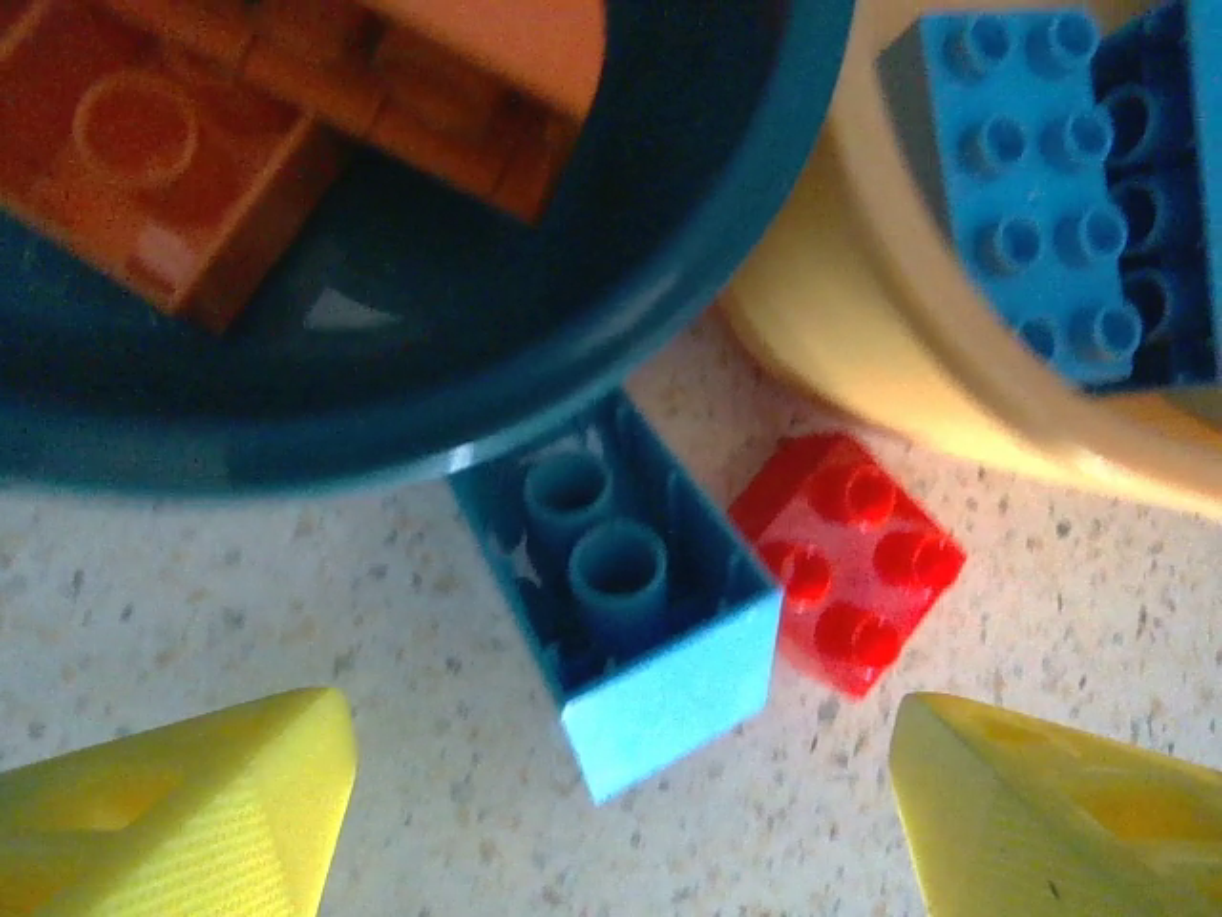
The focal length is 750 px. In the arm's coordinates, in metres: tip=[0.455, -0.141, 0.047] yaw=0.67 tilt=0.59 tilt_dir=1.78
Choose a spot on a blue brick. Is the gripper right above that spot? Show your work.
Blue brick: at (631, 633)
Where the gripper would land: (619, 728)
Gap right in the picture ≈ 0.002 m
Gap up in the picture ≈ 0.012 m
Picture right, in the arm's axes = (cos(yaw), sin(yaw)) = (cos(0.67), sin(0.67)) = (0.784, 0.621)
Picture up, in the arm's axes = (-sin(yaw), cos(yaw)) = (-0.621, 0.784)
Move = gap right × picture right + gap up × picture up = 0.002 × (0.784, 0.621) + 0.012 × (-0.621, 0.784) = (-0.006, 0.011) m
New position = tip + move = (0.455, -0.141) + (-0.006, 0.011) = (0.449, -0.130) m
Distance to move = √((-0.006)² + 0.011²) = 0.013 m
Lined up (within 0.02 m)? 0.013 < 0.02, so yes
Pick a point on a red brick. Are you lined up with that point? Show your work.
Red brick: at (844, 558)
Where the gripper would land: (619, 728)
Gap right in the picture ≈ 0.040 m
Gap up in the picture ≈ 0.020 m
Picture right, in the arm's axes = (cos(yaw), sin(yaw)) = (cos(0.67), sin(0.67)) = (0.784, 0.621)
Picture up, in the arm's axes = (-sin(yaw), cos(yaw)) = (-0.621, 0.784)
Move = gap right × picture right + gap up × picture up = 0.040 × (0.784, 0.621) + 0.020 × (-0.621, 0.784) = (0.019, 0.041) m
New position = tip + move = (0.455, -0.141) + (0.019, 0.041) = (0.474, -0.100) m
Distance to move = √(0.019² + 0.041²) = 0.045 m
Lined up (within 0.02 m)? 0.045 ≥ 0.02, so no
